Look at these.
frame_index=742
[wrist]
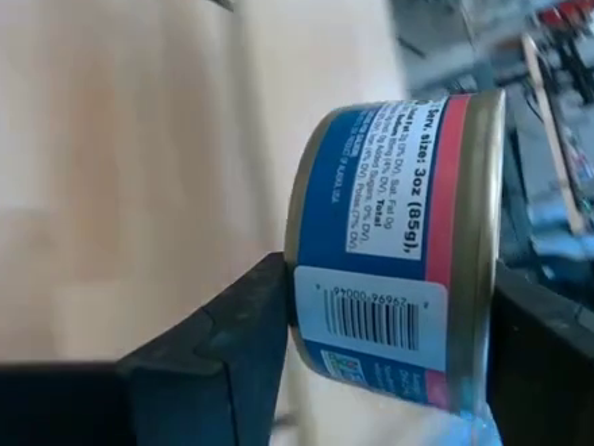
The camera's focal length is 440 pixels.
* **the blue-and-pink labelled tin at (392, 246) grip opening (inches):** 1.7
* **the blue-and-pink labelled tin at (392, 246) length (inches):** 2.6
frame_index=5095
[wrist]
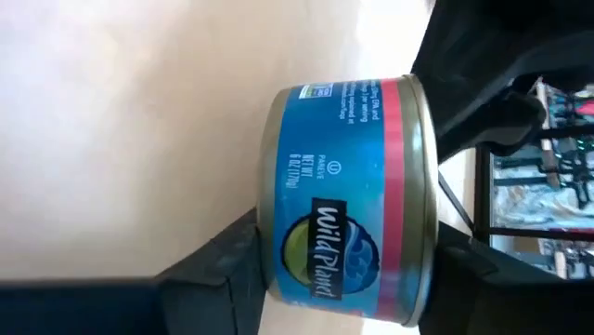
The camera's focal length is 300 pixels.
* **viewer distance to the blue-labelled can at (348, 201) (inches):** 2.9
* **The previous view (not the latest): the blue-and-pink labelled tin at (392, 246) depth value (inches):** 3.3
